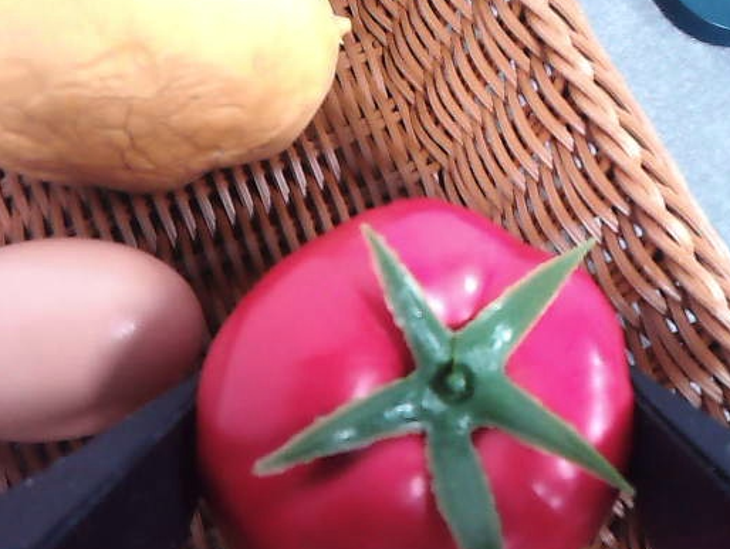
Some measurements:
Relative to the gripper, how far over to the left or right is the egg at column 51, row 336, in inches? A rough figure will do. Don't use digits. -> Three inches to the left
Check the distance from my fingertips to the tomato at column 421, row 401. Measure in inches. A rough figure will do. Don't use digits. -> One inch
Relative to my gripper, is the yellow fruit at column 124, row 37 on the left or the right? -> Left
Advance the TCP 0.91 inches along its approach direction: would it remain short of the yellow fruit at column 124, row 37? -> Yep
